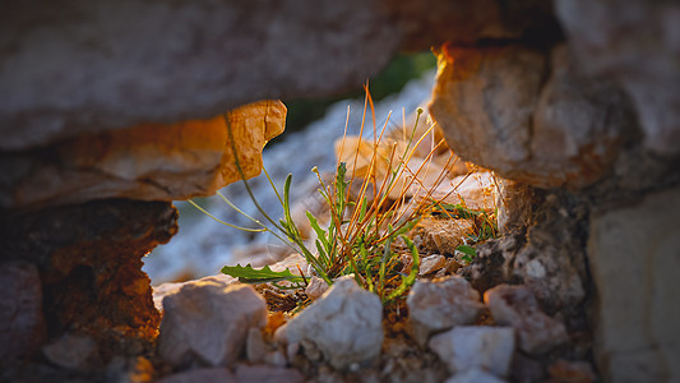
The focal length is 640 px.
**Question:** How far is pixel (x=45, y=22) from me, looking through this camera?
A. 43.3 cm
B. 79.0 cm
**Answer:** A

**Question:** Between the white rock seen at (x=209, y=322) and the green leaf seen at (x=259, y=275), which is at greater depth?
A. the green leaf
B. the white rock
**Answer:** A

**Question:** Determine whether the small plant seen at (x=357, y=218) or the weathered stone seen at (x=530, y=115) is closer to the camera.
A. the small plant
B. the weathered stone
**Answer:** B

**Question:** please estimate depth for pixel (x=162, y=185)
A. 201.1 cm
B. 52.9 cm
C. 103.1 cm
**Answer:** B

